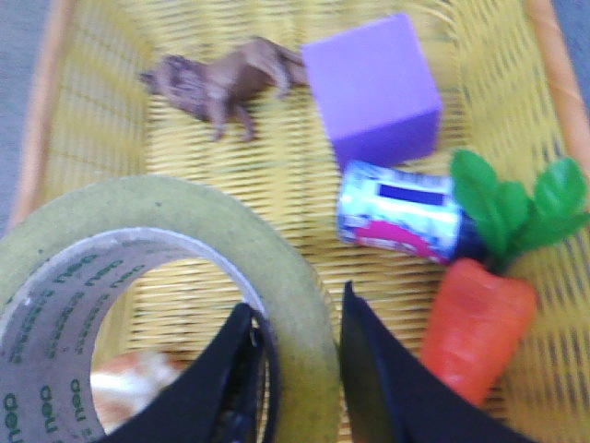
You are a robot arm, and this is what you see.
(1) Is it the purple block at (371, 82) or the yellow basket at (97, 128) that's farther from the camera?
Solution: yellow basket
(2) Quick check: the purple block at (371, 82) wider than 8 centimetres? Reply YES or NO.
Solution: NO
(3) The tape at (78, 251) and the toy carrot at (482, 314): which is further from the camera?
Solution: toy carrot
(4) Estimate the real-world distance between the toy carrot at (482, 314) and the purple block at (371, 82). Measure in centimetres. Number only.
Solution: 12.7
